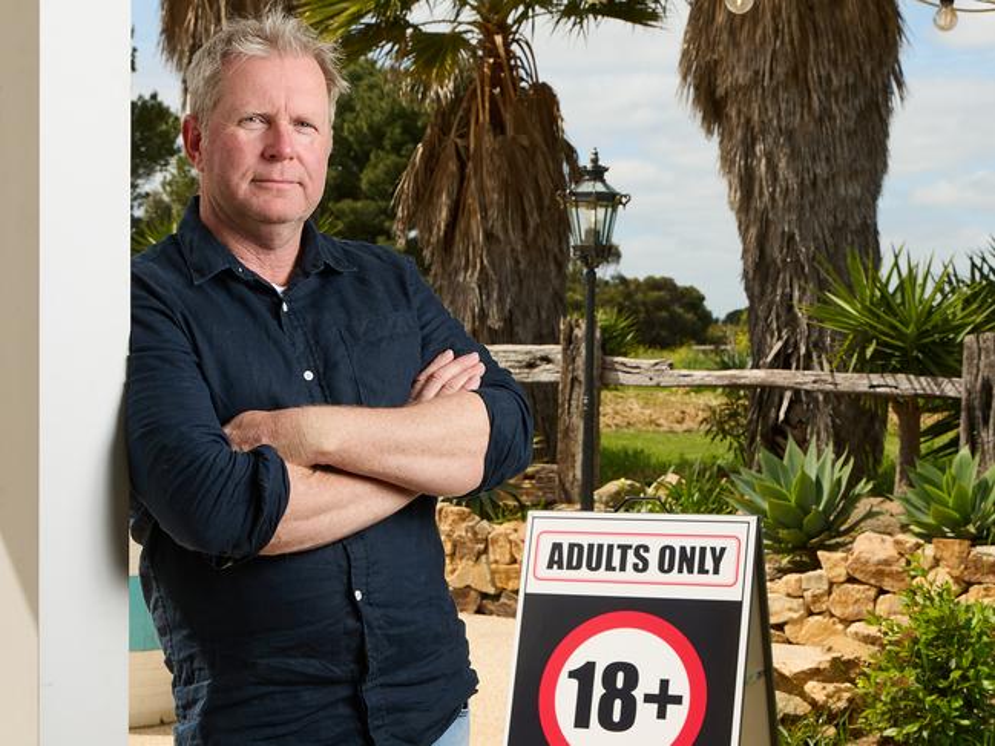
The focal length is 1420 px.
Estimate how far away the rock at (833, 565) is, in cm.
690.2
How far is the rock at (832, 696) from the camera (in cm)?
564.5
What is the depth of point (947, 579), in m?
6.551
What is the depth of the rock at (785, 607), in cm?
693.4
